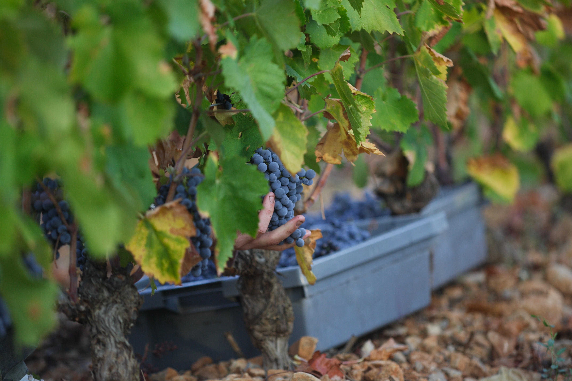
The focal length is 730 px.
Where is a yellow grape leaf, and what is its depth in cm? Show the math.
Location: (163, 241)
Endpoints: (155, 278), (172, 201)
Size in the image = sqrt((172 - 155)^2 + (278 - 201)^2) = 79 px
Actual size: about 9.0 cm
Depth = focal length * actual size / size in the image = 730 * 9.0 / 79 = 83.2 cm
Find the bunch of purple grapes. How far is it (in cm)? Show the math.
Location: (191, 205)
Endpoints: (183, 169), (206, 268)
Size in the image = sqrt((206 - 183)^2 + (268 - 169)^2) = 102 px
Actual size: about 12.8 cm
Depth = focal length * actual size / size in the image = 730 * 12.8 / 102 = 91.6 cm
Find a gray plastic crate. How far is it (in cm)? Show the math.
Location: (317, 306)
Endpoints: (130, 340), (429, 262)
Size in the image = sqrt((429 - 130)^2 + (340 - 262)^2) = 309 px
Actual size: about 54.4 cm
Depth = focal length * actual size / size in the image = 730 * 54.4 / 309 = 128.5 cm
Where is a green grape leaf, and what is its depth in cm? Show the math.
Location: (231, 200)
Endpoints: (222, 269), (232, 158)
Size in the image = sqrt((232 - 222)^2 + (269 - 158)^2) = 111 px
Actual size: about 12.8 cm
Depth = focal length * actual size / size in the image = 730 * 12.8 / 111 = 84.2 cm
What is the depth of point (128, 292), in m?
1.037
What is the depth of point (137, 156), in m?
0.782
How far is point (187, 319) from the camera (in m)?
1.249
